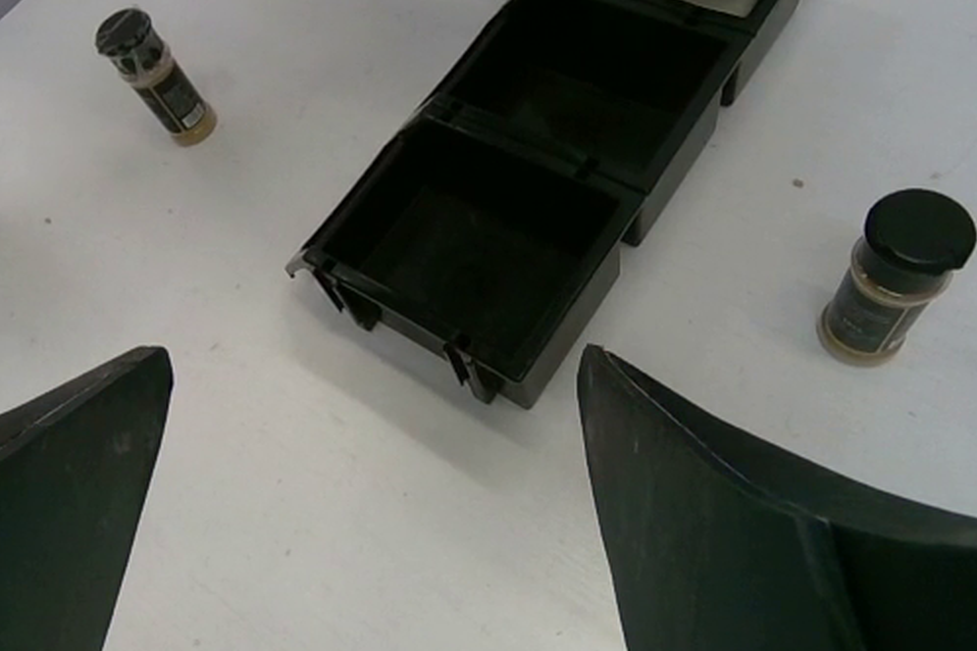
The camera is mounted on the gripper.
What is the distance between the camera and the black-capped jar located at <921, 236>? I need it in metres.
0.321 metres
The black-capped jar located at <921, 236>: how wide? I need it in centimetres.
4.0 centimetres
